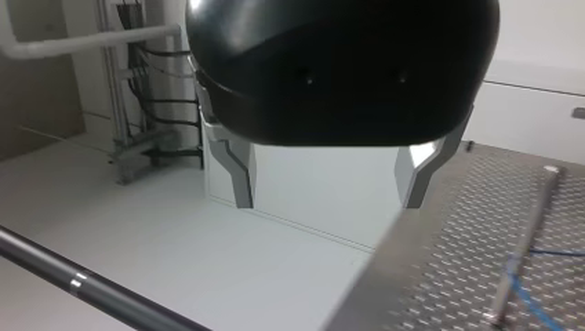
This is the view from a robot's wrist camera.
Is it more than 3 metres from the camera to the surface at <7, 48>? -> no
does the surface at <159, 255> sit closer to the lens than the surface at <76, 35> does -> yes
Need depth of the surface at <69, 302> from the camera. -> 1.35 metres
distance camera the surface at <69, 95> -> 2.35 metres
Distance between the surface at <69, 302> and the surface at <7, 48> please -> 0.83 metres
